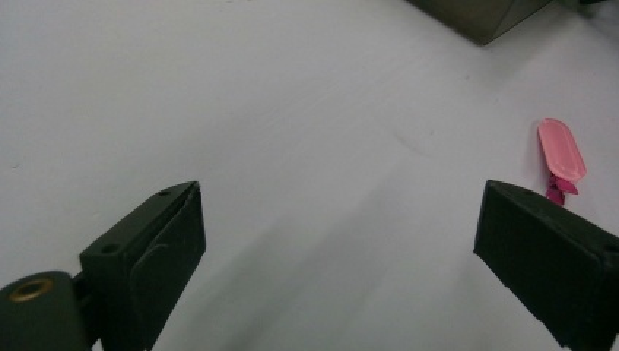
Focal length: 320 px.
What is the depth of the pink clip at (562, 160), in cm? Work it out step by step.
Real span ≈ 1.6 cm
Edges: (548, 162), (581, 158)
Span in pixels = sqrt((581 - 548)^2 + (162 - 158)^2) = 33 px
Distance from the camera = focal length * real span / span in pixels = 320 * 1.6 / 33 = 15.5 cm
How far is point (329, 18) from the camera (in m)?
0.214
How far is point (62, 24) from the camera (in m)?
0.193
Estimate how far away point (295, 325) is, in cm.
11.7
